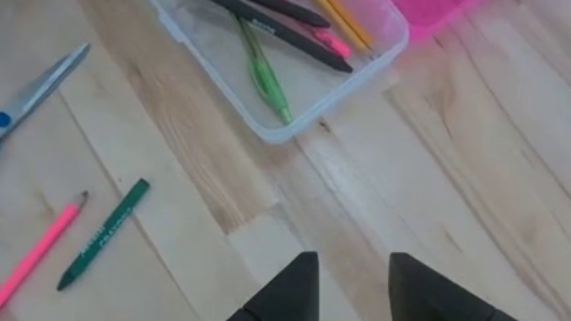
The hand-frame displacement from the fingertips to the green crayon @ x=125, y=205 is 138 mm left, 58 mm down and 184 mm forward.
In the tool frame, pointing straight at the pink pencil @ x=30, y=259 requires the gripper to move down.
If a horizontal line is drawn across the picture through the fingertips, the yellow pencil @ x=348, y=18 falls above it.
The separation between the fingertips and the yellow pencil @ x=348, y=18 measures 276 mm.
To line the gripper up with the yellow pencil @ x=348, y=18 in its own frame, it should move 16 mm right and 62 mm up.
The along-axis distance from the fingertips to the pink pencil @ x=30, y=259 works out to 158 mm.
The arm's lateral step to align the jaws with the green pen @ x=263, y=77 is 47 mm left.
